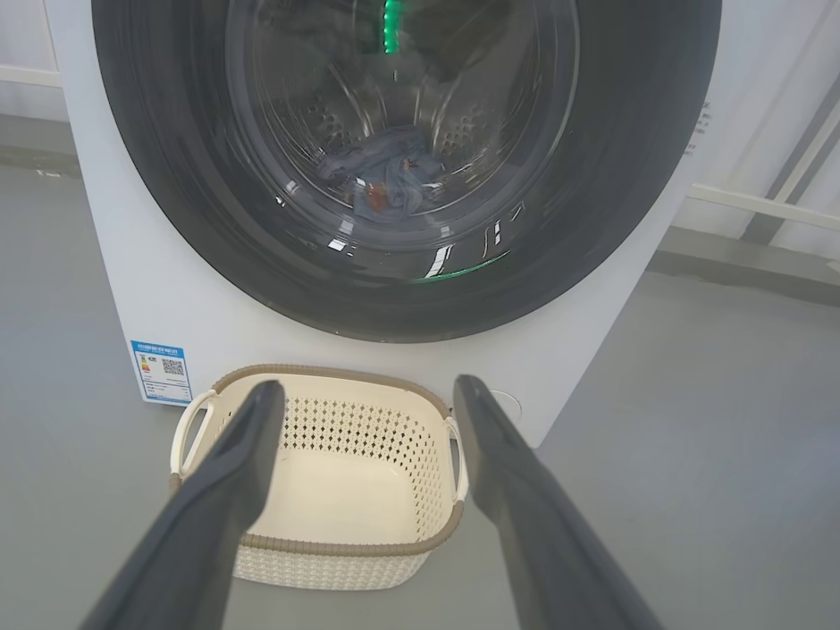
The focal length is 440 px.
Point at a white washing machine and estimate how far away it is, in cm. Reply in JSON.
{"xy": [364, 202], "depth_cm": 50.5}
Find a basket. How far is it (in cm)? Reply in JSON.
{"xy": [351, 525], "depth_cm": 52.8}
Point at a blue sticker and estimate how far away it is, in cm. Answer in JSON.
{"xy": [161, 365], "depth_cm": 55.4}
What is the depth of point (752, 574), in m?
0.54
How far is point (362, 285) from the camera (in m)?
0.44
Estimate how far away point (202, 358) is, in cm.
54.4
